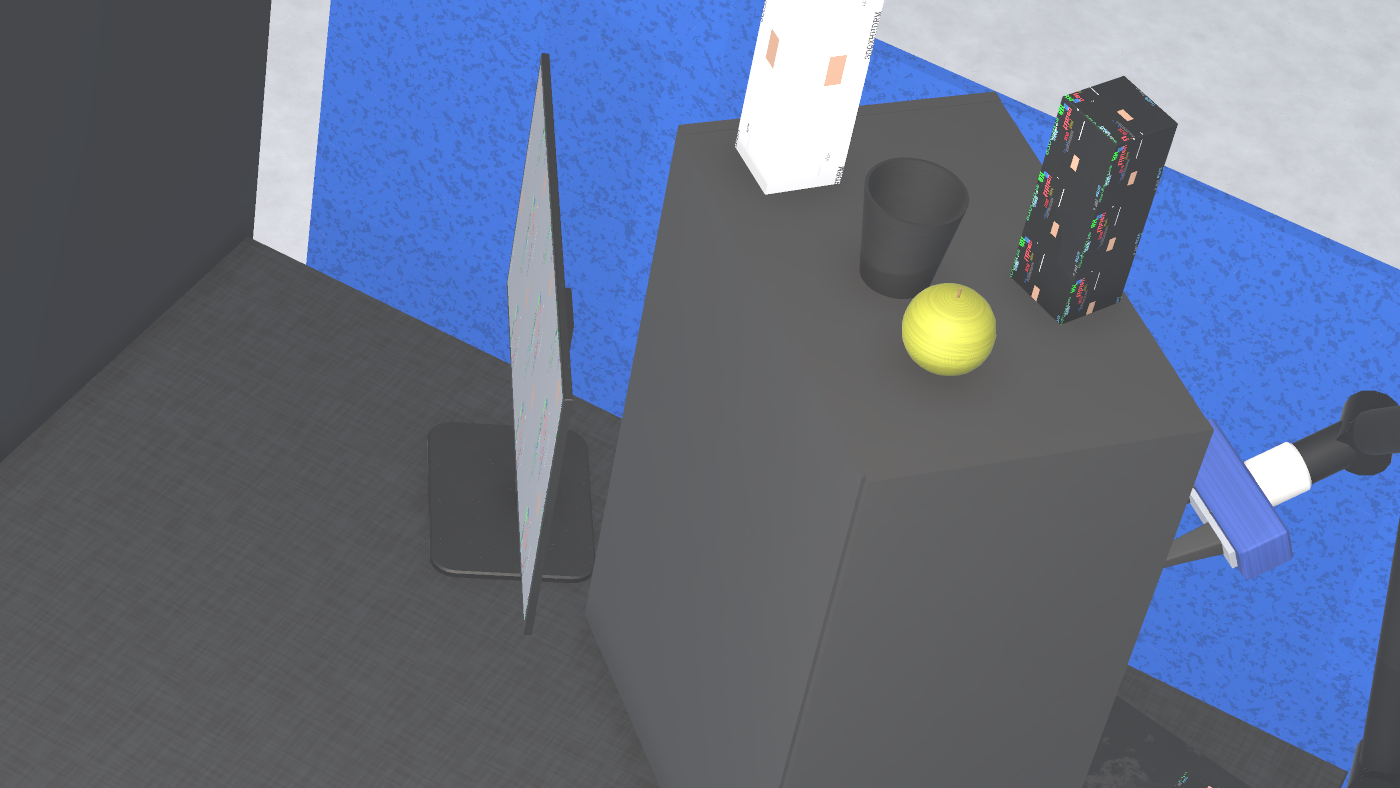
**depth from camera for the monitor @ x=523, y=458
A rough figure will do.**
10 ft

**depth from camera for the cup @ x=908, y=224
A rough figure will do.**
8 ft

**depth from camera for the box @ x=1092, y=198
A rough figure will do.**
8 ft

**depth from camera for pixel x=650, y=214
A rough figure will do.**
11 ft

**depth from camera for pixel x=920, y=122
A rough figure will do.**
9 ft

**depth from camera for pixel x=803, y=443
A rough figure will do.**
9 ft

